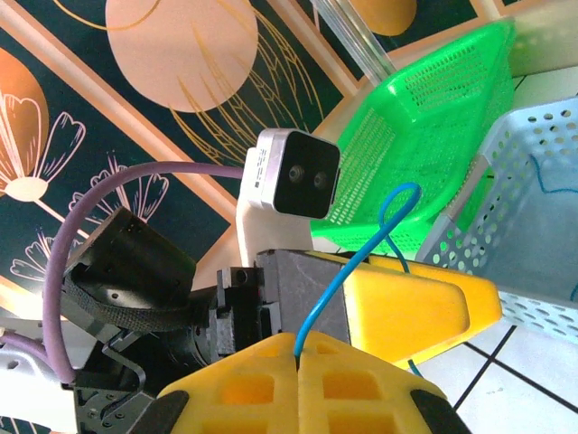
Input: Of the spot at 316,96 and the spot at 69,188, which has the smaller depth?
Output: the spot at 69,188
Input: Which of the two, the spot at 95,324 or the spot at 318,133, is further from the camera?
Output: the spot at 318,133
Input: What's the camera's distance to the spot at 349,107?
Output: about 29.4 inches
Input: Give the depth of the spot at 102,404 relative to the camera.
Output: about 8.6 inches
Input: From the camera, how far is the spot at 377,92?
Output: about 25.6 inches
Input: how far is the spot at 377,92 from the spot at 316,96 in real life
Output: about 5.0 inches
